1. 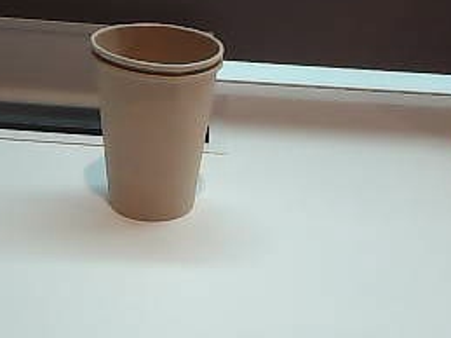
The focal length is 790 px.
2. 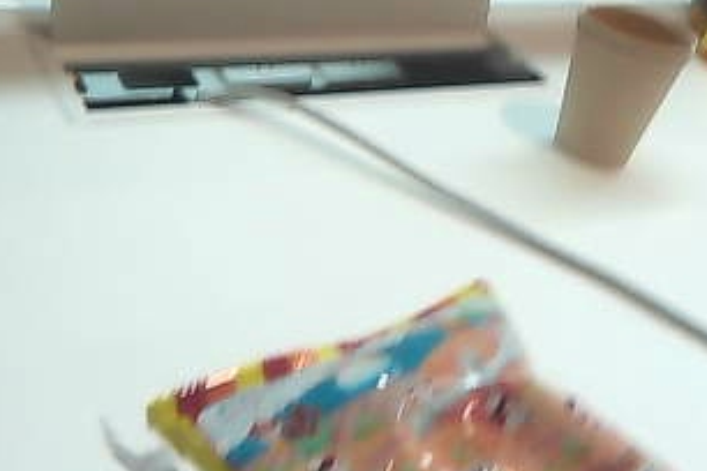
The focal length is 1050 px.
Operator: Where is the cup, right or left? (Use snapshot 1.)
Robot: left
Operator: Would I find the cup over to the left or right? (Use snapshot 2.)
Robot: right
